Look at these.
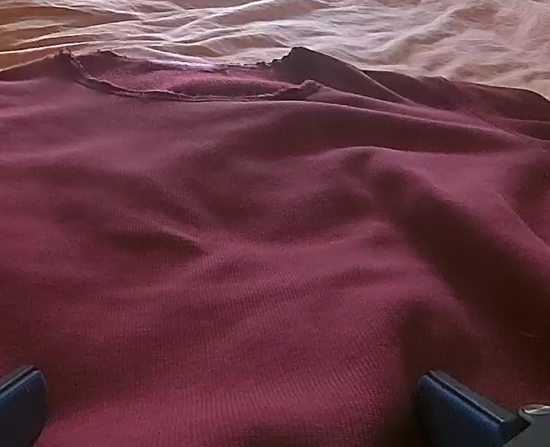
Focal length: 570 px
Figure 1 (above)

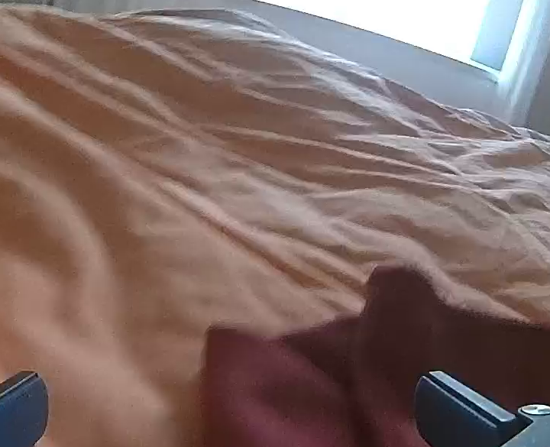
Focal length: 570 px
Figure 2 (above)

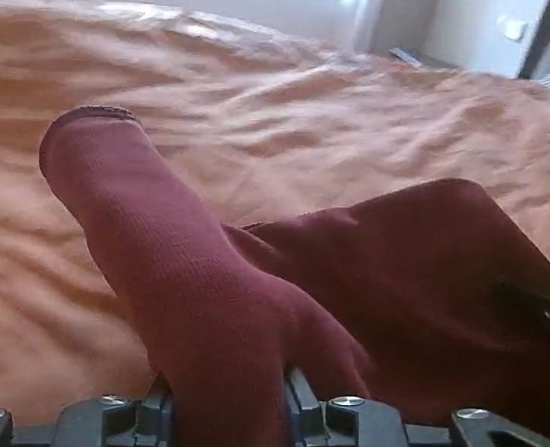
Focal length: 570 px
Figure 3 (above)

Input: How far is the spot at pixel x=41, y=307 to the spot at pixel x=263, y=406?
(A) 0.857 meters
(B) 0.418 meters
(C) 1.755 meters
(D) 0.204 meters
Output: D
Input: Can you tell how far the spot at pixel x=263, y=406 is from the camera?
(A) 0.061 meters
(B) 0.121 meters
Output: B
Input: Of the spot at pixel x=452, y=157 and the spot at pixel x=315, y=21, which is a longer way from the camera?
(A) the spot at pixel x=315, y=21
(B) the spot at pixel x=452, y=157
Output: A
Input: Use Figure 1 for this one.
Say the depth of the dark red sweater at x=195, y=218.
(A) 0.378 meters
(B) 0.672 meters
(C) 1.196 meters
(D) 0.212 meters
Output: D
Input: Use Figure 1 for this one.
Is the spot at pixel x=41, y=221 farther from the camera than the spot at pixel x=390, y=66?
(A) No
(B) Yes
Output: A
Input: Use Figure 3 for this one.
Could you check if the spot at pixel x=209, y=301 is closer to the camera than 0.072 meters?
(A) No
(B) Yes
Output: A
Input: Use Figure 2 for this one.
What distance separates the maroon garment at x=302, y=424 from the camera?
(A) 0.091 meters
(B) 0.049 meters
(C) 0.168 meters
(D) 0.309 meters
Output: C
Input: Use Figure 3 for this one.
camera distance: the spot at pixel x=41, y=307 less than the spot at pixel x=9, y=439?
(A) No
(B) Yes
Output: A
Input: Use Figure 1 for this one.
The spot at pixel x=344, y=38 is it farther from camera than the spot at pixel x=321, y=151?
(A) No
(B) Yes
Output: B
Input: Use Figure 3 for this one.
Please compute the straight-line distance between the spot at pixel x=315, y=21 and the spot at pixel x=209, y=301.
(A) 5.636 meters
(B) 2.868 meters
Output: B
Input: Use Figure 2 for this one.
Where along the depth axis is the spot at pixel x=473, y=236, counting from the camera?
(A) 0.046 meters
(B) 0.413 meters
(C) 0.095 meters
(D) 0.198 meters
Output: B
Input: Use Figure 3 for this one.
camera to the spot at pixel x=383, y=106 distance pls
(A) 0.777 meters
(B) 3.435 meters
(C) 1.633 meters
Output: A
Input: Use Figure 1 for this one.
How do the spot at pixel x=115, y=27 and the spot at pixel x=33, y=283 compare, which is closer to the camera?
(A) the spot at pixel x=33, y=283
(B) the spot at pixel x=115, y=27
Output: A
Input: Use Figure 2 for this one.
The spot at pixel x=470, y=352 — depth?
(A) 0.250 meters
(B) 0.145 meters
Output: A
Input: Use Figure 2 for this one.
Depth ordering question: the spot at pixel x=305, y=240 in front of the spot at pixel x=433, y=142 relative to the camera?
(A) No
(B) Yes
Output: B
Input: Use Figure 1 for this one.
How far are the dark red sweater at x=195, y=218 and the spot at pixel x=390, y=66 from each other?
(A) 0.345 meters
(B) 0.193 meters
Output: A
